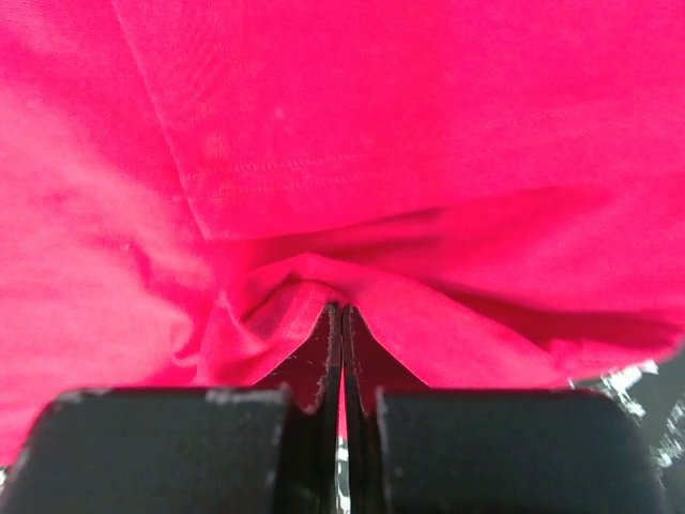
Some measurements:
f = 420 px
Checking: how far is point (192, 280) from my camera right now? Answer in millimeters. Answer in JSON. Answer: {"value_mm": 151}
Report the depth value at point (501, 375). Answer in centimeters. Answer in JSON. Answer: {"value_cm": 16.6}
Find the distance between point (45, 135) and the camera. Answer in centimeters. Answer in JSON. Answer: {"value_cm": 12.7}
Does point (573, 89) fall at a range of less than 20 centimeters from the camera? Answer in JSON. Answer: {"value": true}
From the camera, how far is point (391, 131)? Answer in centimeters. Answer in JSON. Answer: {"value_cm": 13.0}
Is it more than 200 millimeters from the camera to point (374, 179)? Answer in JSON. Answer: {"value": false}
